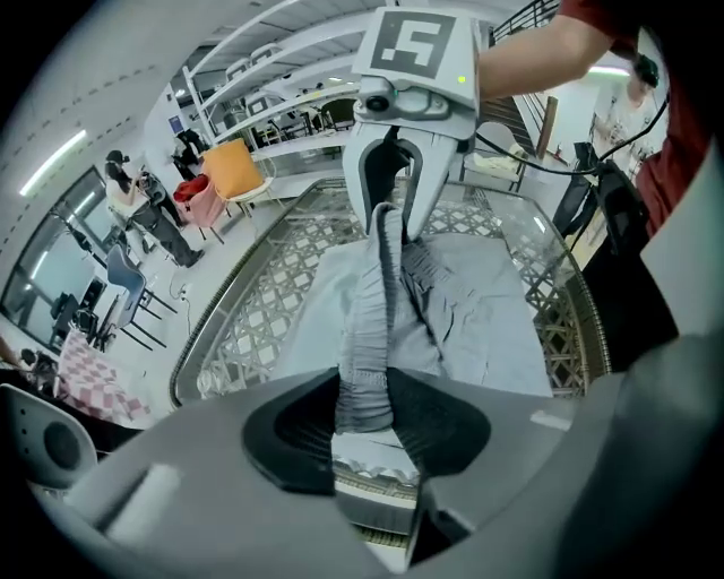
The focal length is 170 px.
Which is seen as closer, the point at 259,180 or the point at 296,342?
the point at 296,342

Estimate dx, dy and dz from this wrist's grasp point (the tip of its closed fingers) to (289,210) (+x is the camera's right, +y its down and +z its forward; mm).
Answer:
(-178, -232, 261)

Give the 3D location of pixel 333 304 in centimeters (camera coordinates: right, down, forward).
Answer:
(-3.2, 2.3, 20.1)

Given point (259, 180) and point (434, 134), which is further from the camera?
point (259, 180)

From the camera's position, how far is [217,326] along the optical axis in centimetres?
21.3

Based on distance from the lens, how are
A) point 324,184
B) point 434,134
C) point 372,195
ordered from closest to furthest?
point 434,134 → point 372,195 → point 324,184

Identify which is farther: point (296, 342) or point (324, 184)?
point (324, 184)

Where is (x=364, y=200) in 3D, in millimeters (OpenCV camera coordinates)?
(4, -81, 153)

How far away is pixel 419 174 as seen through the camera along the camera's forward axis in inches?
4.70

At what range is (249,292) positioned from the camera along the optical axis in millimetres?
249

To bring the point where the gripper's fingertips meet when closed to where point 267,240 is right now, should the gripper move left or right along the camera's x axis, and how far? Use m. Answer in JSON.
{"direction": "left", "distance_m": 0.199}

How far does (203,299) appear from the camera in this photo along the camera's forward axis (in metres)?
1.200

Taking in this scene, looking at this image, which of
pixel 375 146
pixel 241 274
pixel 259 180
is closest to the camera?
pixel 375 146

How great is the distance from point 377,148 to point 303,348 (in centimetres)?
21.6

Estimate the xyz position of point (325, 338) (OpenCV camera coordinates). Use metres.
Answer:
(-0.038, 0.059, 0.180)

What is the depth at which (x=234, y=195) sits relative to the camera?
1098mm

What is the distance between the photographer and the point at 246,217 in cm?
192.4

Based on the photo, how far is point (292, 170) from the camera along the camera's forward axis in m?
2.055

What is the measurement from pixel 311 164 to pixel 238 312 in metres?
2.429

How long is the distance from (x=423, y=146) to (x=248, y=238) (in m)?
2.016

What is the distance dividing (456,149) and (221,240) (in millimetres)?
2335

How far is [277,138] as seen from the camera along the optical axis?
2.702 m

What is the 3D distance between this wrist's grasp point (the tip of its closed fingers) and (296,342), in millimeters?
108

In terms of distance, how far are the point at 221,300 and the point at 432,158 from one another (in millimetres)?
345

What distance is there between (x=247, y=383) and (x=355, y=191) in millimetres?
243

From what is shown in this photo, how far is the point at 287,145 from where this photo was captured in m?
1.436
